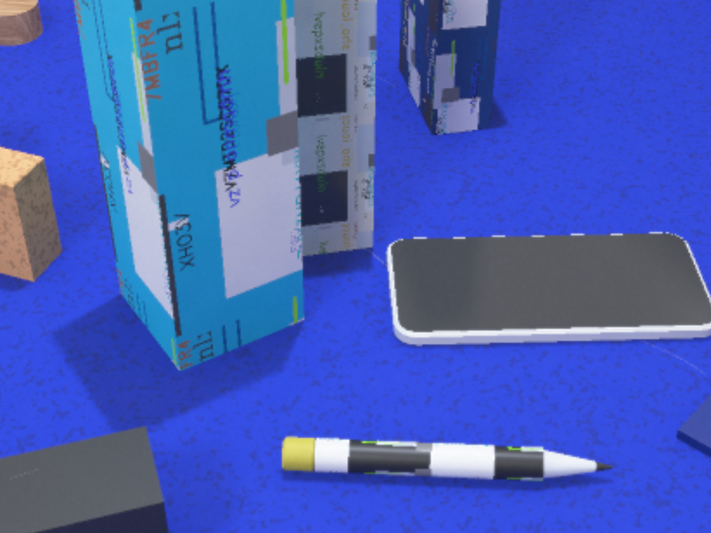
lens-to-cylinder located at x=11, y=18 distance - 792 mm
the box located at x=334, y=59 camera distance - 555 mm
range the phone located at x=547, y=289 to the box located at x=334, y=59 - 157 mm
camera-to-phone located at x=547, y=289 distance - 591 mm
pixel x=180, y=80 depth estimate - 467 mm
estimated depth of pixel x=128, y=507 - 430 mm
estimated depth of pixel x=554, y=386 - 549 mm
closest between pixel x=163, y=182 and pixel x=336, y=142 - pixel x=163, y=182
